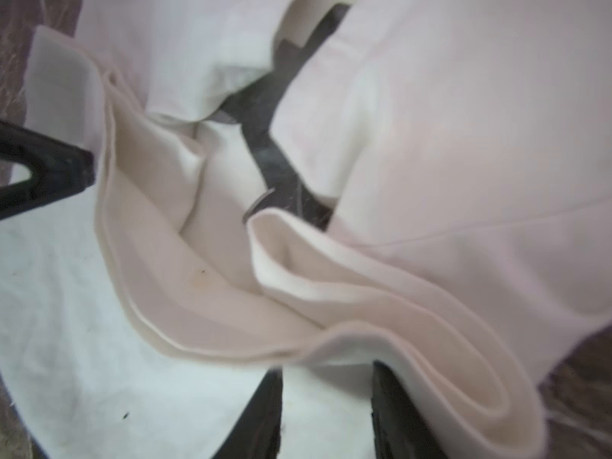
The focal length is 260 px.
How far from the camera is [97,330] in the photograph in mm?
178

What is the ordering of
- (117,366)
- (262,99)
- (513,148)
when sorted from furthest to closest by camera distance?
1. (117,366)
2. (262,99)
3. (513,148)

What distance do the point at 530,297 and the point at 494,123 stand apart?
0.04m

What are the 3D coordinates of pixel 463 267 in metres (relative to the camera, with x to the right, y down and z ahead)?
(0.043, 0.010, 0.067)

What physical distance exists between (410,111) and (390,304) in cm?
5.1

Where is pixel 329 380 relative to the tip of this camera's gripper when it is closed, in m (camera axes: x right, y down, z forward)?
(0.002, 0.008, 0.012)

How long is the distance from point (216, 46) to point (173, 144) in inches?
1.89

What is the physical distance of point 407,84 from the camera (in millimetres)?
69

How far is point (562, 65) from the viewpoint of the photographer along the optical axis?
59mm

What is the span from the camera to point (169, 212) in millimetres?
140

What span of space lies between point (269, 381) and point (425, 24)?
4.22 inches

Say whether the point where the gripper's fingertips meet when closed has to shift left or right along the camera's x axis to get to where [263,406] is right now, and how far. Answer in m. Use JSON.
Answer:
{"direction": "left", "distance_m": 0.020}

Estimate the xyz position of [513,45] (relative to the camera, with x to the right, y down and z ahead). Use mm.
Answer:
(54, -44, 62)

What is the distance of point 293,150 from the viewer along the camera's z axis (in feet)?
0.32

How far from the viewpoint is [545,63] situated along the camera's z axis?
0.06 m

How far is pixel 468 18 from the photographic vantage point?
0.07 metres

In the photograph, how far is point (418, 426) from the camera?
0.06m

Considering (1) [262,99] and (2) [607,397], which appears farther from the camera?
(1) [262,99]

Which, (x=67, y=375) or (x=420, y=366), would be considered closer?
(x=420, y=366)

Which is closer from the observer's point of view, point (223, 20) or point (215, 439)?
point (223, 20)

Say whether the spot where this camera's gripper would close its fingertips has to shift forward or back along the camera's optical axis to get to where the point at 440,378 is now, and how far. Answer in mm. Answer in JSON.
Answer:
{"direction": "back", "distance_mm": 31}

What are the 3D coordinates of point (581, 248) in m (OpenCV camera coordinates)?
(0.066, 0.004, 0.056)

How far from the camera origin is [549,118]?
60 mm

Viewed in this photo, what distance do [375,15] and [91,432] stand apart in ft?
0.84

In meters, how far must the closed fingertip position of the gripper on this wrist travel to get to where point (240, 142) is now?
0.11

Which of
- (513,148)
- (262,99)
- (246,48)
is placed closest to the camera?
(513,148)

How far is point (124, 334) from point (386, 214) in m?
0.18
